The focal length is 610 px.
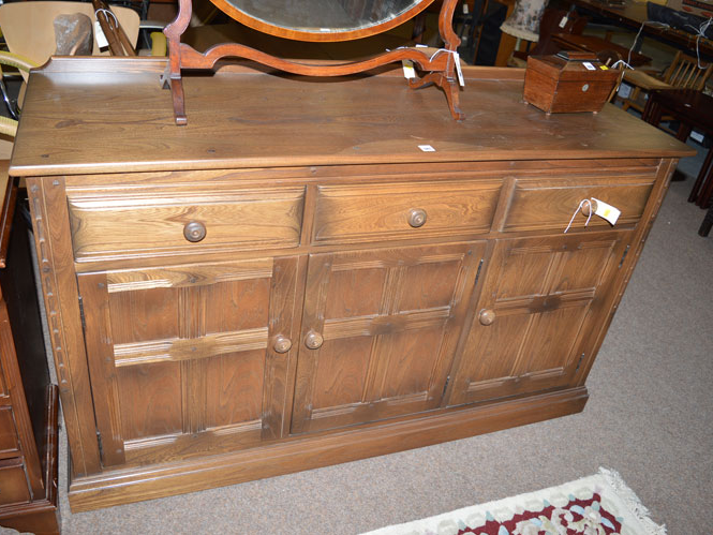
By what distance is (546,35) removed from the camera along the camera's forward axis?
498 cm

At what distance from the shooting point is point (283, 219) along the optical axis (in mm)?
1398

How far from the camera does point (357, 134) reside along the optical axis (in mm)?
1477

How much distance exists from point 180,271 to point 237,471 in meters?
0.70

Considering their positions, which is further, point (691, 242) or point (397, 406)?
point (691, 242)

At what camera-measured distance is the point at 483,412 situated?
2.03 meters

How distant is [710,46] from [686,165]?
0.95 metres

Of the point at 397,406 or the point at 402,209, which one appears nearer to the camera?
the point at 402,209

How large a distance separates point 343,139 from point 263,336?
540 mm

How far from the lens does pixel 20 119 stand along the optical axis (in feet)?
4.33

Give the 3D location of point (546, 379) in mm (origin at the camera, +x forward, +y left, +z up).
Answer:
(2089, -649, -382)

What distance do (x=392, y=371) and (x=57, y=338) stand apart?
912 mm

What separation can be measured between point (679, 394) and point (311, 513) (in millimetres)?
1579

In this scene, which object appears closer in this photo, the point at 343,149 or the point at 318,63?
the point at 343,149

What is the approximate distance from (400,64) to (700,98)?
3.09 meters

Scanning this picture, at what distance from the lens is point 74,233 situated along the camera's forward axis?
1242 mm

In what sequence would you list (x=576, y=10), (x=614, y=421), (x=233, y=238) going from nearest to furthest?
(x=233, y=238) < (x=614, y=421) < (x=576, y=10)

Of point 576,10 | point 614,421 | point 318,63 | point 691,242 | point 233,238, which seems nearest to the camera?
point 233,238

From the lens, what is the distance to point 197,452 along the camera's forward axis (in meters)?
1.69

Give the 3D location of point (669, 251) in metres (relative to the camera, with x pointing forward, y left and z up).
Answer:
(3.43, -1.75, 0.09)

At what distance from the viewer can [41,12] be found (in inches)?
108

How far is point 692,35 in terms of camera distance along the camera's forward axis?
4841mm

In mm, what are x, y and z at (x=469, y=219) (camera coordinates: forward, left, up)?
(1592, -294, 126)
